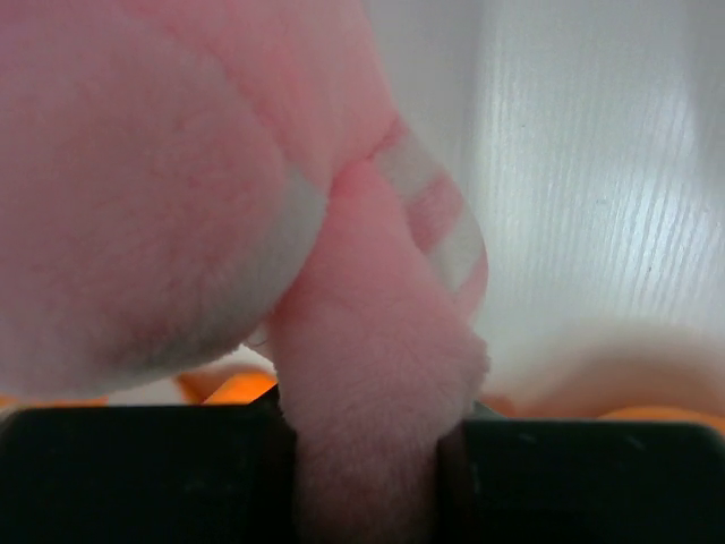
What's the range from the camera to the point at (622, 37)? 152 mm.
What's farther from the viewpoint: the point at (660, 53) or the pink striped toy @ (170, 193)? The point at (660, 53).
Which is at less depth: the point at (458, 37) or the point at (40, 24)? The point at (40, 24).
